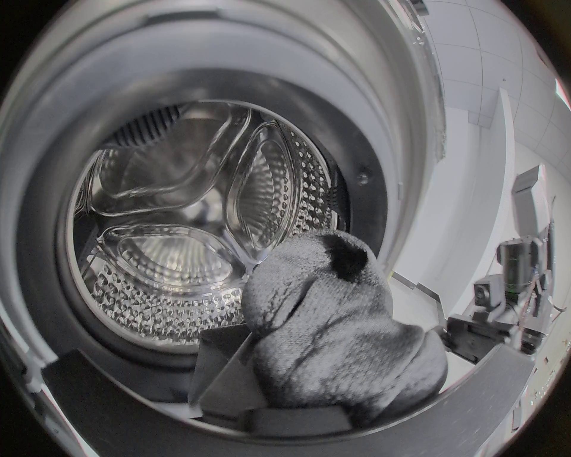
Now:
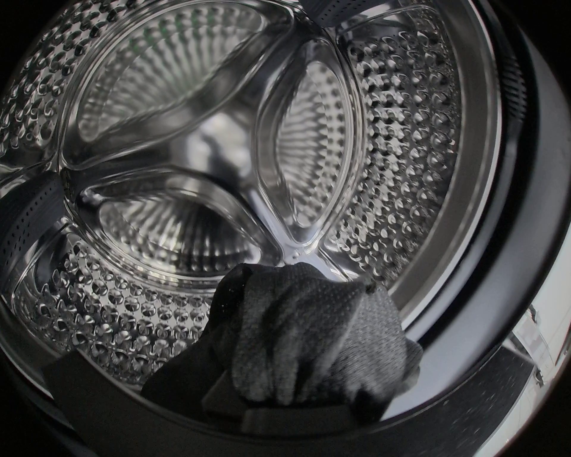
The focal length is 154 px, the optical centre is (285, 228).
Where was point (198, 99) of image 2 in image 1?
[191, 183]
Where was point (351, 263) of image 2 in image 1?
hidden
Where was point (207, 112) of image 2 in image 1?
[196, 191]
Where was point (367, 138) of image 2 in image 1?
[301, 189]
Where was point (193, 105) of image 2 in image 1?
[188, 186]
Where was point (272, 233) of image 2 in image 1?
[238, 255]
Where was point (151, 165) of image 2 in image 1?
[162, 219]
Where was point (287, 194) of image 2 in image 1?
[246, 231]
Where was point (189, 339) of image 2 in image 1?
[186, 326]
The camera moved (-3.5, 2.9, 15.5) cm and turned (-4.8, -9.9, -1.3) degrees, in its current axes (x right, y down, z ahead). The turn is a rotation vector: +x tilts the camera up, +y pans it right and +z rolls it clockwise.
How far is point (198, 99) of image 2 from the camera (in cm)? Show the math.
Same point in image 1: (191, 183)
Lens distortion: too large to triangulate
Estimated depth ≈ 12.2 cm
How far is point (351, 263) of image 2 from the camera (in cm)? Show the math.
Same point in image 1: hidden, so can't triangulate
Estimated depth ≈ 26.8 cm
